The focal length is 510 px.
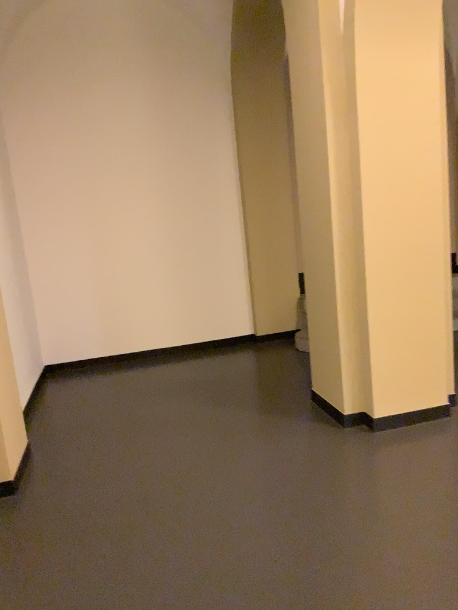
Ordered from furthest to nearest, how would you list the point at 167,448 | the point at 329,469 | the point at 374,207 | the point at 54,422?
the point at 54,422 > the point at 167,448 > the point at 374,207 > the point at 329,469

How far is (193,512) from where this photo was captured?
2.51m

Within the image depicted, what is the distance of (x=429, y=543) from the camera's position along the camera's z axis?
6.95ft

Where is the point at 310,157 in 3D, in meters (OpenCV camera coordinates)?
(0.53, -0.90, 3.25)

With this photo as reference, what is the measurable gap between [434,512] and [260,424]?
1390mm

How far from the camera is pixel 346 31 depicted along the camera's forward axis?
2.83 m

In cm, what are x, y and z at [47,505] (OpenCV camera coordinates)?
(-96, 111, 271)

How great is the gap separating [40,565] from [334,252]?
2.28m

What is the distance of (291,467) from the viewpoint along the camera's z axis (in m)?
2.87

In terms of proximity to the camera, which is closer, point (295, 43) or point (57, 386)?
point (295, 43)

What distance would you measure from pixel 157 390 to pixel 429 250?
8.18 feet

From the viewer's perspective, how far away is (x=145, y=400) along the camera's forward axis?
4176mm

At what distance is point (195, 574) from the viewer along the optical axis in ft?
6.84

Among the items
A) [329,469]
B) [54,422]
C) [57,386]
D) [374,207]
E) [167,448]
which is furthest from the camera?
[57,386]

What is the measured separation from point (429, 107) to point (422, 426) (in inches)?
76.8

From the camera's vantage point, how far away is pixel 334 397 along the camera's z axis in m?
3.44

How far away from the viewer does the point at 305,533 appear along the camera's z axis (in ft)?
7.41

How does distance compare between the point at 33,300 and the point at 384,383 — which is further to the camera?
the point at 33,300

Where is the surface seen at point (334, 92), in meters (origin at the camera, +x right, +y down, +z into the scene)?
(0.63, -1.22, 3.00)

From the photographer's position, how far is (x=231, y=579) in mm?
2037

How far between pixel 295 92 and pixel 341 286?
122 centimetres

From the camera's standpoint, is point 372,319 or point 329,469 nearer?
point 329,469

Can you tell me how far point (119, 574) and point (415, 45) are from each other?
10.2ft
